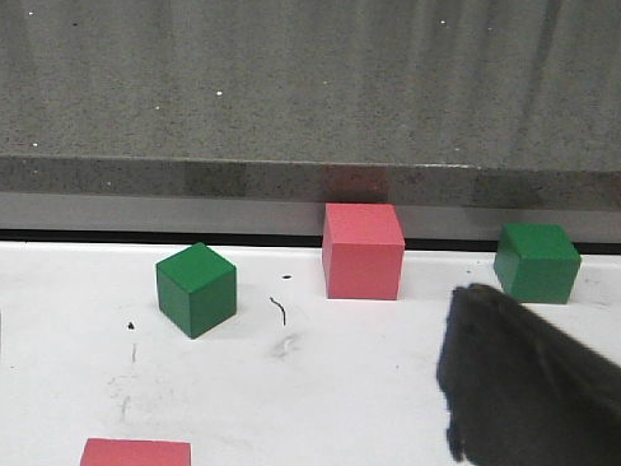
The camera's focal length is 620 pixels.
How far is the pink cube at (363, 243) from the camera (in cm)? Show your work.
Physical span ≈ 8.1 cm
Edges: (361, 298), (365, 204)
Span in pixels = √((365 - 361)² + (298 - 204)²) = 94 px
Depth = focal length × physical span / span in pixels = 620 × 8.1 / 94 = 53.4 cm
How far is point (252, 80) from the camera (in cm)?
71.7
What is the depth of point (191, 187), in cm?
57.4
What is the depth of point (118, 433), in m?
0.425
